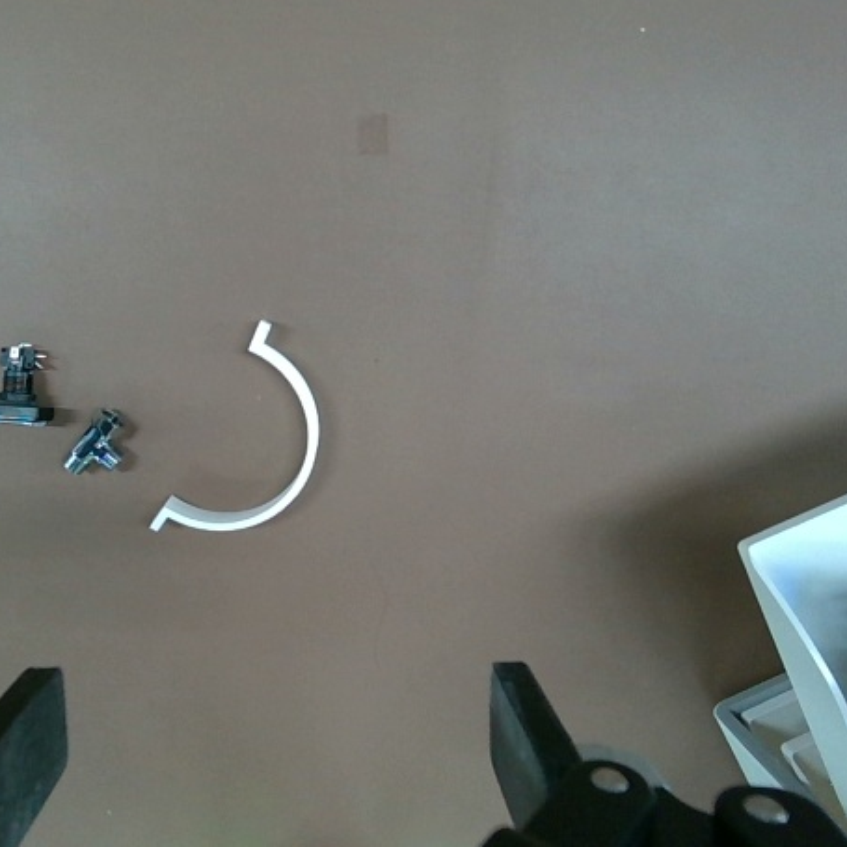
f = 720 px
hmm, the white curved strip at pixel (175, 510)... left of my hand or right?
left
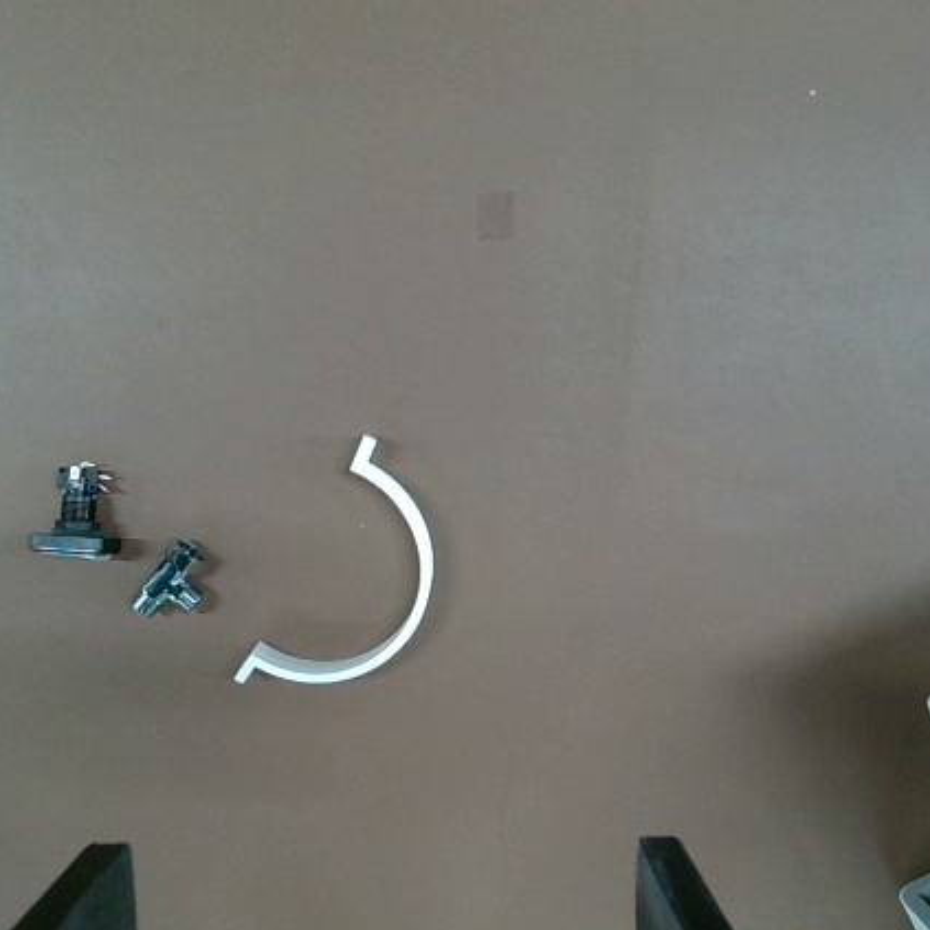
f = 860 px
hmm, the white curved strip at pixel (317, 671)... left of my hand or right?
left
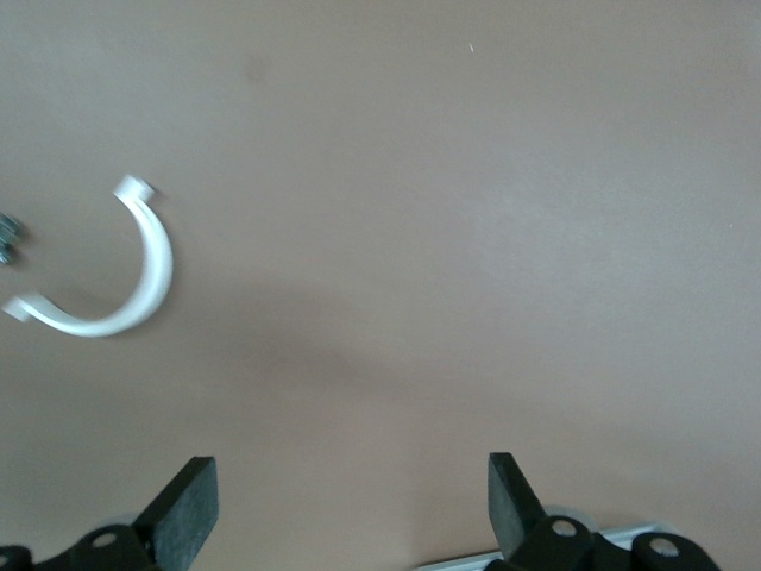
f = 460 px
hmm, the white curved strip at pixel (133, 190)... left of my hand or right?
left
